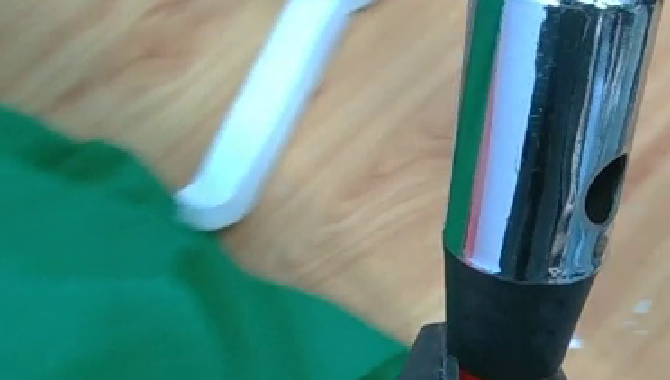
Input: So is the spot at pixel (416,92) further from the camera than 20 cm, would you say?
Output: yes
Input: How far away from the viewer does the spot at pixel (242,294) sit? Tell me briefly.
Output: 38.0 cm from the camera.
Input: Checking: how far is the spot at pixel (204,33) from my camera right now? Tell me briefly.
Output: Depth: 54.1 cm.
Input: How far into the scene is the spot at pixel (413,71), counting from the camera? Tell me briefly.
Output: That's 47.8 cm.
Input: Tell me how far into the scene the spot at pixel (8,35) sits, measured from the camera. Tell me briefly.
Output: Approximately 59.7 cm.
